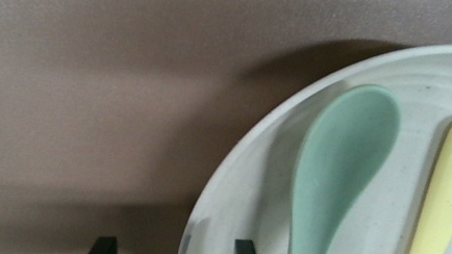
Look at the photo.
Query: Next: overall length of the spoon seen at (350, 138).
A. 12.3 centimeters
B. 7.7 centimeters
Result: B. 7.7 centimeters
